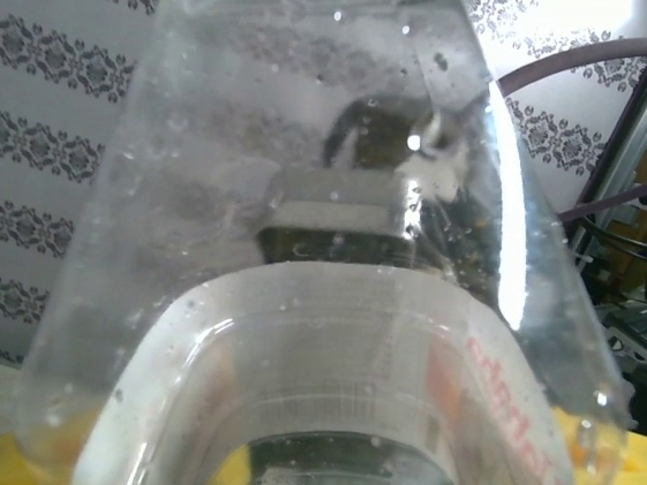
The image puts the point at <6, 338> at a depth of 76.9 centimetres.
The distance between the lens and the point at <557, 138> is 70.0 centimetres.
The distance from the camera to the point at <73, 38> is 63.8 centimetres.
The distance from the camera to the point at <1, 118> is 66.7 centimetres.
